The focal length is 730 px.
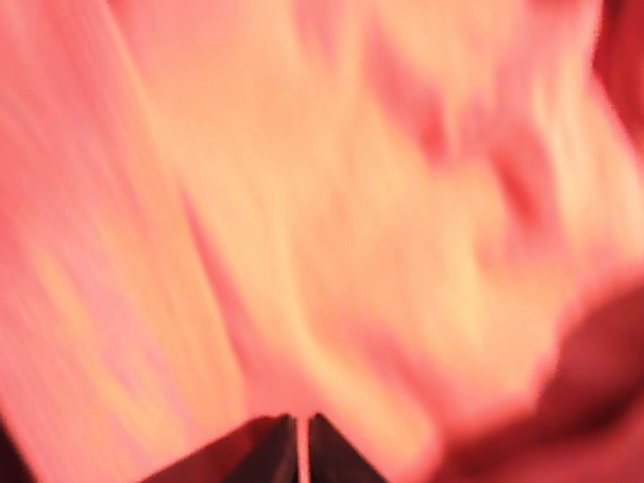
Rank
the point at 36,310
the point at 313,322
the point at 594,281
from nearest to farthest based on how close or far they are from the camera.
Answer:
the point at 36,310 < the point at 313,322 < the point at 594,281

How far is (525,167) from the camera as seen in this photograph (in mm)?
216

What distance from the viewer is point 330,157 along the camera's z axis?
177 millimetres

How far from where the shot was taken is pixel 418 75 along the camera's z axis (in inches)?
7.60

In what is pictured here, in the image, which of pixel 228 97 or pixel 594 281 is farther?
pixel 594 281

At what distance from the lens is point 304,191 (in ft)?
0.560

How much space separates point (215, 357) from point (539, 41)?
0.139m

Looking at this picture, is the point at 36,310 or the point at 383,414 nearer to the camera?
the point at 36,310

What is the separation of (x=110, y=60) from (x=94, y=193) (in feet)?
0.085

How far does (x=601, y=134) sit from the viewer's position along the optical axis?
0.236 m

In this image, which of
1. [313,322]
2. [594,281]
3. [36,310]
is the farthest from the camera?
[594,281]

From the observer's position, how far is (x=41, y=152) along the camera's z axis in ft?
0.429

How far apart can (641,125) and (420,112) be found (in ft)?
0.324

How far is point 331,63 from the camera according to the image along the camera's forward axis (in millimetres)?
179

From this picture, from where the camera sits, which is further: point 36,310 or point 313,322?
point 313,322

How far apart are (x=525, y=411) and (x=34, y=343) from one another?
13.0 cm

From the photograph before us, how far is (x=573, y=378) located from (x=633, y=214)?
0.061 m

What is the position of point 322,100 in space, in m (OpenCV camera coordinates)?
(0.000, -0.034, 0.177)

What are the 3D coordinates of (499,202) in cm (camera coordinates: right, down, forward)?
(5.0, -1.1, 21.0)

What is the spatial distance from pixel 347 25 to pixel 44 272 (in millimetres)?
97

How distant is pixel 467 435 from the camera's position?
18.5 centimetres

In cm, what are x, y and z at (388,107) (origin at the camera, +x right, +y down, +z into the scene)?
(1.7, -3.4, 18.9)

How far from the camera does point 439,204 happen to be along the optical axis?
0.638ft
